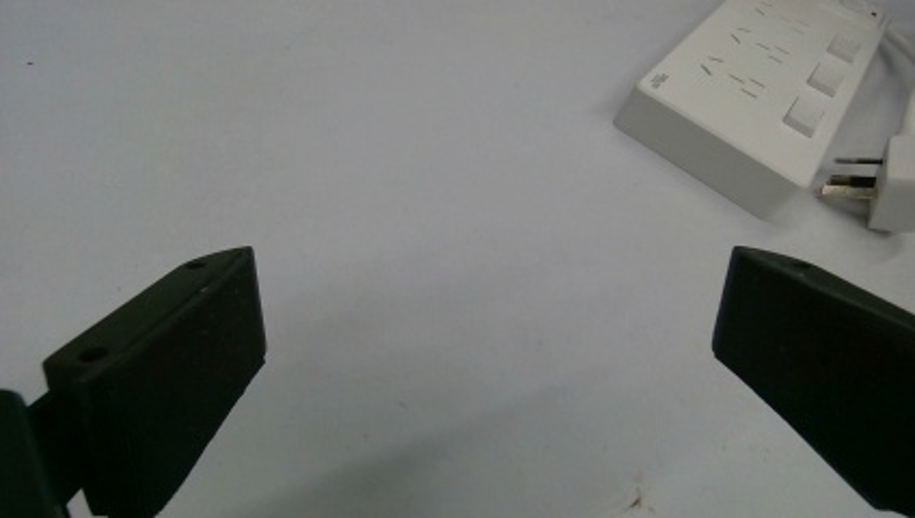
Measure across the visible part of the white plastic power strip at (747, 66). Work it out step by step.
Actual size ≈ 8.3 cm
Edge pixels: (693, 32), (838, 125)
Apparent size = √((838 − 693)² + (125 − 32)²) = 172 px
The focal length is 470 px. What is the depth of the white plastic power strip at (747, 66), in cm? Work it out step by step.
Depth = focal length × actual size / apparent size = 470 × 8.3 / 172 = 22.7 cm
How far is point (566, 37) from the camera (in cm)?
26.6
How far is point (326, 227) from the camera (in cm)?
16.9
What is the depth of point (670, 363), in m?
0.163
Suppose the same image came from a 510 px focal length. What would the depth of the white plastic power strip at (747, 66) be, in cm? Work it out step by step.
Depth = focal length × actual size / apparent size = 510 × 8.3 / 172 = 24.6 cm
